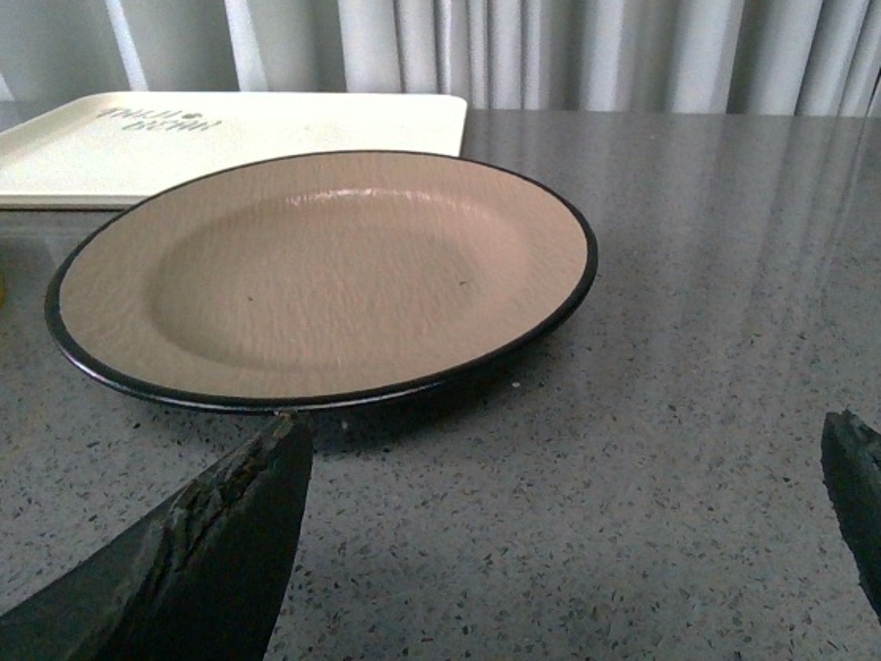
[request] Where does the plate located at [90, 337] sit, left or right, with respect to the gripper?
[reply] It's left for the plate located at [90, 337].
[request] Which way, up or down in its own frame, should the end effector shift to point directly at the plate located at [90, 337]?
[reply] Move down.
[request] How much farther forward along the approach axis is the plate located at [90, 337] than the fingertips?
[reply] 0.103 m in the pointing direction.
